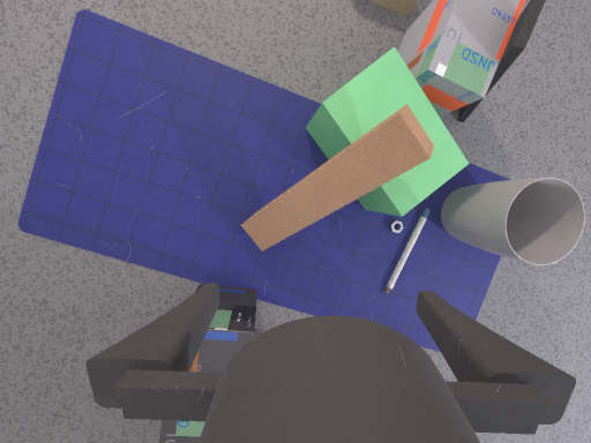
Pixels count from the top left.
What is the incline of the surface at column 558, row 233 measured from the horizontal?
Approximately 89°.
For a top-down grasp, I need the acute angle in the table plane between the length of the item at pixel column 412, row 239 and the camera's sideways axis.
Approximately 65°.
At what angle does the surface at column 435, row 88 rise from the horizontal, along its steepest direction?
Approximately 90°.
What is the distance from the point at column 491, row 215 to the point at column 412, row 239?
Approximately 11 cm.
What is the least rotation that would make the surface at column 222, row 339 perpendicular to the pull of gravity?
Approximately 0°.
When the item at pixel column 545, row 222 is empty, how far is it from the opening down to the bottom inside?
Approximately 11 cm.
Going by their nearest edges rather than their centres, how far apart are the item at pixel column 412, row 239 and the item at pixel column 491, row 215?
Approximately 2 cm.
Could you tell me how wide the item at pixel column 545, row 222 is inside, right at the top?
Approximately 9 cm.
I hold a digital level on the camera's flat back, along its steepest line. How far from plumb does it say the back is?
Approximately 81°.
